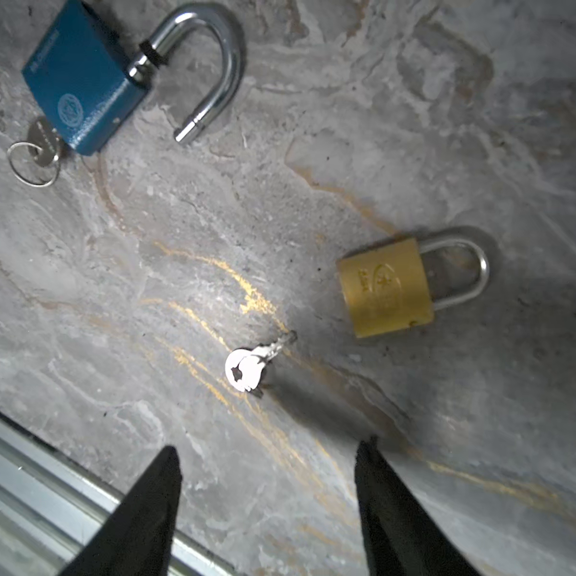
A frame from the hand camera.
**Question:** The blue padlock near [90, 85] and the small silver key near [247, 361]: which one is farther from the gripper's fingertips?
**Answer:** the blue padlock

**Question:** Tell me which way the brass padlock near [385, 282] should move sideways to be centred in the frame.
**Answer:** left

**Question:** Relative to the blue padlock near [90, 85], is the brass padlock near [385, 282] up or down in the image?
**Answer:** down

